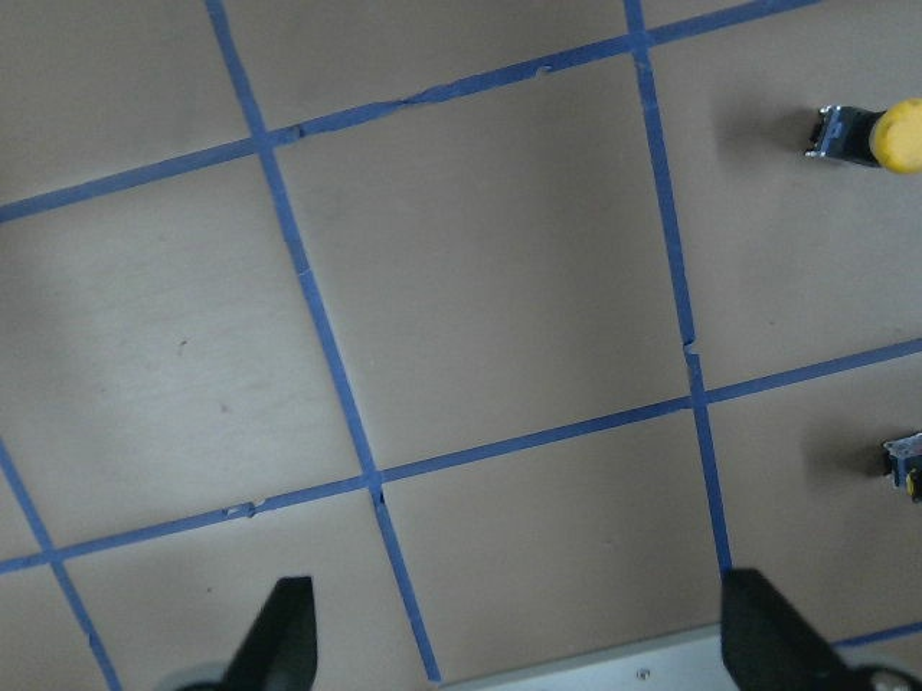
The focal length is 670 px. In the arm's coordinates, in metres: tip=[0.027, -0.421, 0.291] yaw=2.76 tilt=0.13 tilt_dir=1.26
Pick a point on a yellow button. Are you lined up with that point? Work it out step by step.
Yellow button: at (898, 130)
Spot straight below the gripper: (478, 334)
Error right in the picture ≈ 0.217 m
Error up in the picture ≈ 0.123 m
Picture right, in the arm's axes = (cos(yaw), sin(yaw)) = (cos(2.76), sin(2.76)) = (-0.928, 0.372)
Picture up, in the arm's axes = (-sin(yaw), cos(yaw)) = (-0.372, -0.928)
Move = error right × picture right + error up × picture up = 0.217 × (-0.928, 0.372) + 0.123 × (-0.372, -0.928) = (-0.247, -0.033) m
New position = tip + move = (0.027, -0.421) + (-0.247, -0.033) = (-0.220, -0.454) m
Distance to move = √((-0.247)² + (-0.033)²) = 0.249 m
Lined up (within 0.02 m)? 0.249 ≥ 0.02, so no
